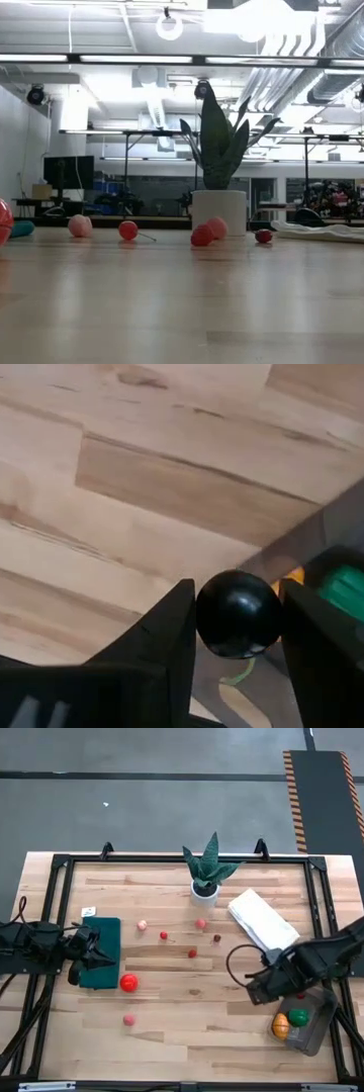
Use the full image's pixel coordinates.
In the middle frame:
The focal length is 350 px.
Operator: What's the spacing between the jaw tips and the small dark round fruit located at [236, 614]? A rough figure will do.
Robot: About 2 cm straight-line.
